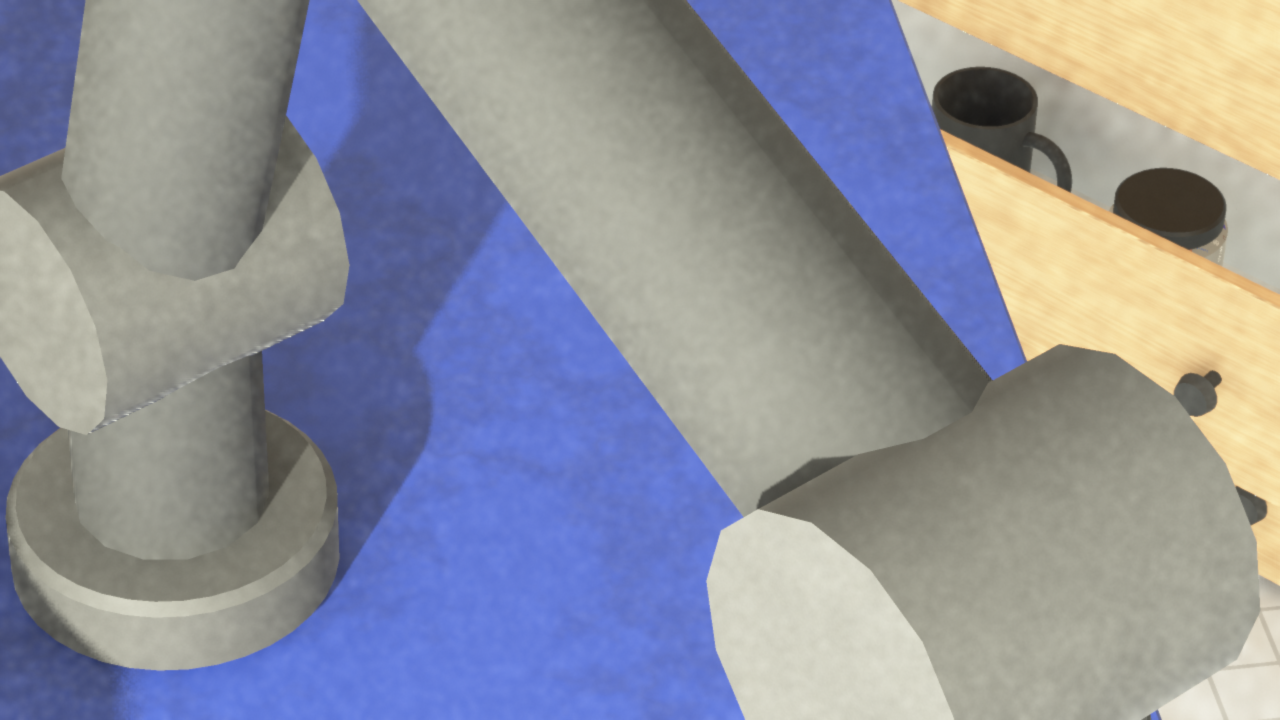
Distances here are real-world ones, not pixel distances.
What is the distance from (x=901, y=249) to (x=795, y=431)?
2.180 ft

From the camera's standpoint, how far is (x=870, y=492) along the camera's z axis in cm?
93.2

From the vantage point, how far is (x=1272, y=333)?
2318 mm

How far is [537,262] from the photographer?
161.2 cm

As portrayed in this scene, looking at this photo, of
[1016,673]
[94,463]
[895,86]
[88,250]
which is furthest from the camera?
[895,86]

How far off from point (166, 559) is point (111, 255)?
15.1 cm

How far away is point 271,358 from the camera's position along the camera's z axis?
5.121ft

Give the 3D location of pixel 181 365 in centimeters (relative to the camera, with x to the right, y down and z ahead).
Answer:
(-15.9, 0.2, 134.4)

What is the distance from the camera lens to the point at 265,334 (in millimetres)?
1365

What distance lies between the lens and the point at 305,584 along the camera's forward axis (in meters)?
1.430

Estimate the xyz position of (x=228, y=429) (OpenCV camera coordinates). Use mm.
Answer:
(-148, 25, 1392)

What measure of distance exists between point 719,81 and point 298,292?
1.212ft

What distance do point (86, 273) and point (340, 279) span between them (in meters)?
0.103

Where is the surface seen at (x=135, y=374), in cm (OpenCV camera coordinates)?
(-17.3, 0.5, 132.8)

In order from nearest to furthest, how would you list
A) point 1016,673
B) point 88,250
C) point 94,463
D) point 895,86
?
point 1016,673 < point 88,250 < point 94,463 < point 895,86

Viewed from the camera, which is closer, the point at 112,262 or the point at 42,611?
the point at 112,262

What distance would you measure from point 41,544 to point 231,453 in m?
0.083

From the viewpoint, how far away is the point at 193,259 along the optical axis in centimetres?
131.9

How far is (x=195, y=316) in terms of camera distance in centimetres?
133.4

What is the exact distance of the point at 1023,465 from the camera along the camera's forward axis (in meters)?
0.941

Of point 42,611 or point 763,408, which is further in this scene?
point 42,611

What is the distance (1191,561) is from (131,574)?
565mm

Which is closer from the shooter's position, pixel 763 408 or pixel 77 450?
pixel 763 408
